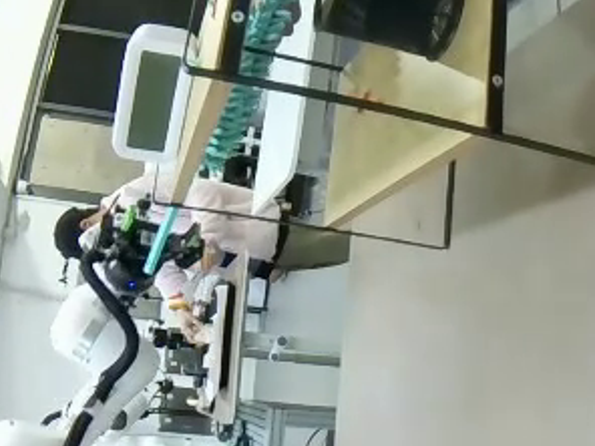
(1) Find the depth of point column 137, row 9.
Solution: 6155 millimetres
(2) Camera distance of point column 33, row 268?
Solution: 5809 millimetres
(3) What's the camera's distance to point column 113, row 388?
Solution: 1070 millimetres
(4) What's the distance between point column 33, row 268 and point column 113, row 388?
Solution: 5122 millimetres
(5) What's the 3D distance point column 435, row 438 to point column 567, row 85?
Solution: 443 millimetres
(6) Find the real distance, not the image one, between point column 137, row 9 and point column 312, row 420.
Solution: 4524 millimetres
